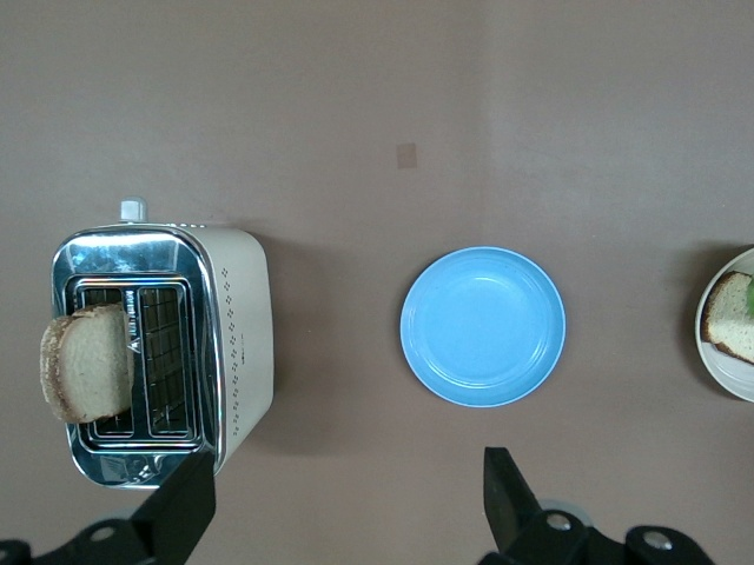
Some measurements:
1. Seen through the back of a slide of this image, which side holds the toaster, left or right?
Right.
2. To approach the toaster, should a gripper at the image's centre head left or right in the picture?
Left.
